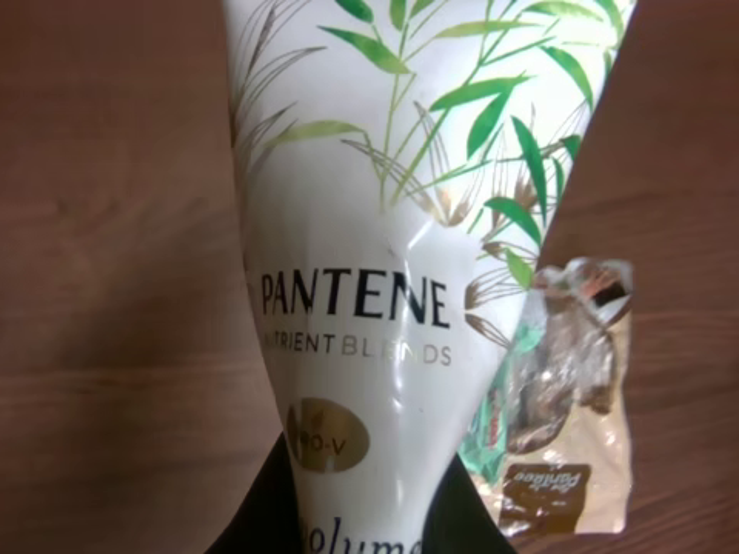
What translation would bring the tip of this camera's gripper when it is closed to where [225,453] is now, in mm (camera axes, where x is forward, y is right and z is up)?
(268, -102, -96)

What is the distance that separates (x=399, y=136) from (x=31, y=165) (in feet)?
1.246

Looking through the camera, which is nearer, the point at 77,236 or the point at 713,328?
the point at 77,236

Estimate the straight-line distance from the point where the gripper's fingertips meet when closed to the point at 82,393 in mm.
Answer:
319

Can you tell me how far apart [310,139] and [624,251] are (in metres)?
0.481

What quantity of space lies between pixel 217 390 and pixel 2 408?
14.2cm

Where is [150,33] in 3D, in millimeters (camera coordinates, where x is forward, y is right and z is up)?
(383, -172, 191)

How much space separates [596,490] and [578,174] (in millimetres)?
279

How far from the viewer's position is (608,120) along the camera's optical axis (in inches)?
19.48

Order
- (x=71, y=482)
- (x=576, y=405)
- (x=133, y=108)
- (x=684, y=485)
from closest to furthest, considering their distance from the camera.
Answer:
(x=71, y=482) → (x=133, y=108) → (x=576, y=405) → (x=684, y=485)

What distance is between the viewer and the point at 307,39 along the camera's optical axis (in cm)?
7.1

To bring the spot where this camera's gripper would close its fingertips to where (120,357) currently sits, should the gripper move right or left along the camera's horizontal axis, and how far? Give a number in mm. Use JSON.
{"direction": "left", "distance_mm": 174}

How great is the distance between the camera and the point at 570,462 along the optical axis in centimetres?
40.6

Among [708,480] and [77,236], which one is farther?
[708,480]

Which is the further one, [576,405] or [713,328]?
[713,328]

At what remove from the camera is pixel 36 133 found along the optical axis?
35.2 cm

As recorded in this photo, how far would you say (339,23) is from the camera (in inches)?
2.78

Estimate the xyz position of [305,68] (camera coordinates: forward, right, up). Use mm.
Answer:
(71, -9, 30)

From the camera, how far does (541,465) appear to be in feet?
1.314

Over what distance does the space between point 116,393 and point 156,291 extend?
0.077 meters

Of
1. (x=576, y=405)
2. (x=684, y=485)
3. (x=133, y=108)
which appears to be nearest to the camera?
(x=133, y=108)

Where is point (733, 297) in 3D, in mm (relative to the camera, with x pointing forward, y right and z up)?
(511, 366, -21)

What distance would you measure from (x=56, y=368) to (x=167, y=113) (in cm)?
20.5

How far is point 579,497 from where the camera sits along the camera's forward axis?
0.412m

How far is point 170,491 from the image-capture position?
349mm

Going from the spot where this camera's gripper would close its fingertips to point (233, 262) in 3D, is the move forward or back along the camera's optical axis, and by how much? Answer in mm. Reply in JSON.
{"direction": "forward", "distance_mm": 285}

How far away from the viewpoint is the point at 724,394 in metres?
0.494
